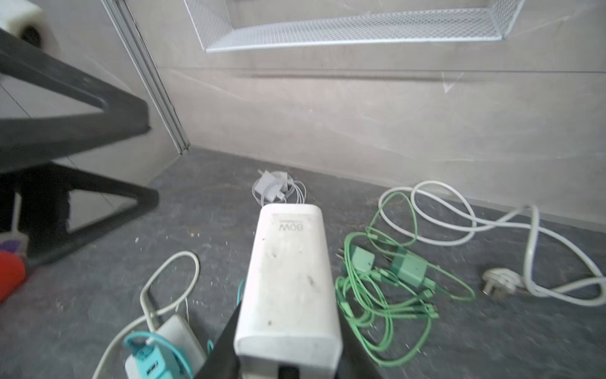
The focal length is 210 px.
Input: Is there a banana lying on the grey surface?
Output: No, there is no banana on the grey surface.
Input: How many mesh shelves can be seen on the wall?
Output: One
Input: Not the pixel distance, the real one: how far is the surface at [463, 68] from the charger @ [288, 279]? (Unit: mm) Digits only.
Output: 438
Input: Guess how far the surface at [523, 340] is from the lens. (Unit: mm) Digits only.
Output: 277
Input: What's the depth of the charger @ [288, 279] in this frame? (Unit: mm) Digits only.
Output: 74
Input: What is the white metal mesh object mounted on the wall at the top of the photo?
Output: A wire mesh shelf
